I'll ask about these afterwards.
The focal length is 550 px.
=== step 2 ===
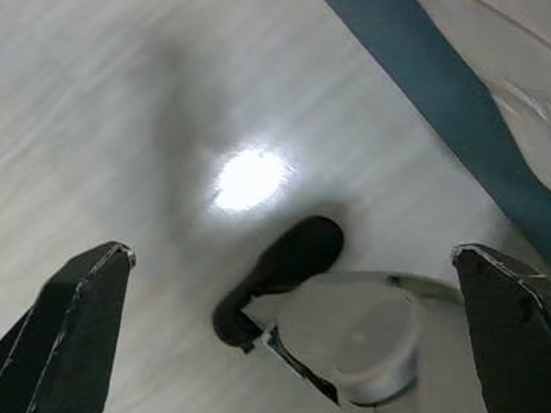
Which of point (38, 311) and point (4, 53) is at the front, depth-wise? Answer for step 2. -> Point (38, 311) is nearer.
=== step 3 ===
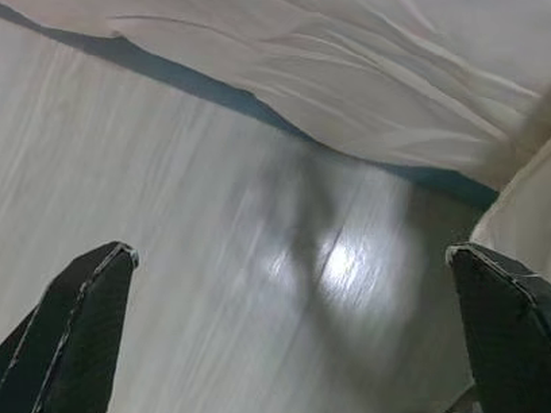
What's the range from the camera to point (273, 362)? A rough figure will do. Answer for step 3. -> 62 centimetres.
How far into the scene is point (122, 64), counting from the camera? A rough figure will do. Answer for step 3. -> 67 centimetres from the camera.
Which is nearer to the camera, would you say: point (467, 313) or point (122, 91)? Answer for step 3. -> It looks like point (467, 313) is nearer.
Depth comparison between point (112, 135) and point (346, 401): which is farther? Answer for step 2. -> point (112, 135)
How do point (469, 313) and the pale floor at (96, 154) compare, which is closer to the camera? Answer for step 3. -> I'd say point (469, 313).
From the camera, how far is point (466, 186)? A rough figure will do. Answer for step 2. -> Depth: 63 centimetres.
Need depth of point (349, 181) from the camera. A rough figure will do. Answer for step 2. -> Point (349, 181) sits about 62 centimetres away.
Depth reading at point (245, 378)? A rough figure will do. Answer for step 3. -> About 62 centimetres.
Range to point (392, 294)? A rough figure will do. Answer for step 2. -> Point (392, 294) sits about 33 centimetres away.
